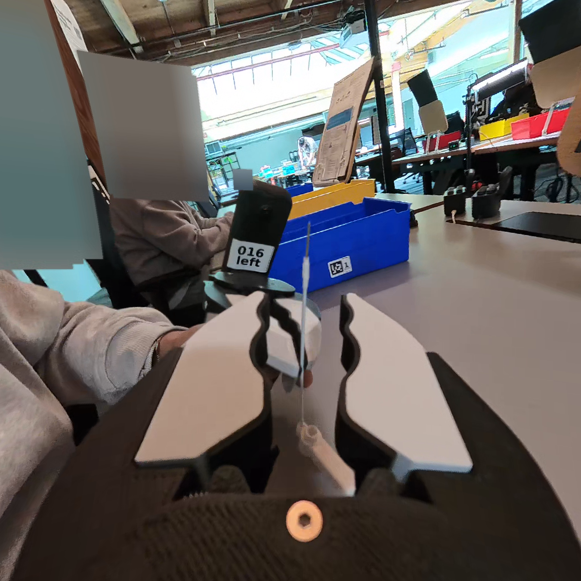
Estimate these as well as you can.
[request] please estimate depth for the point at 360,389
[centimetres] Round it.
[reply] 8
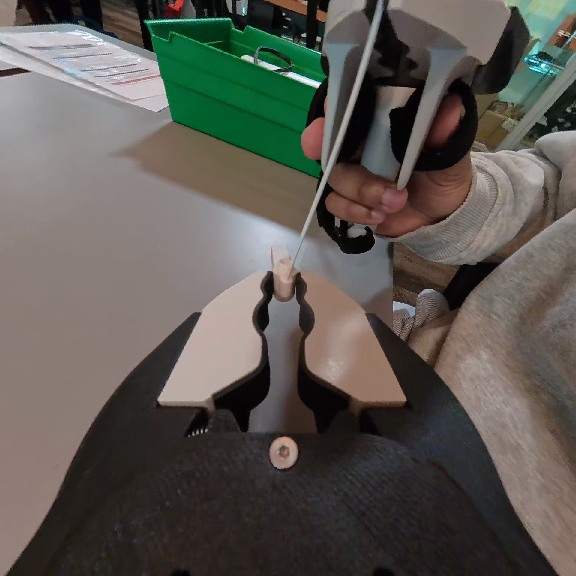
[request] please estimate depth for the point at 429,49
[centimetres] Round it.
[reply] 7
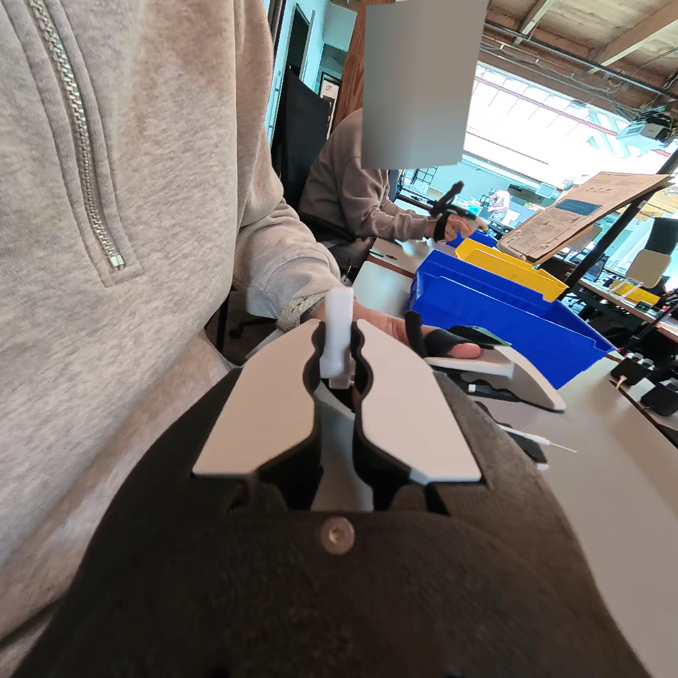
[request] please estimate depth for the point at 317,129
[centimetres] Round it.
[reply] 120
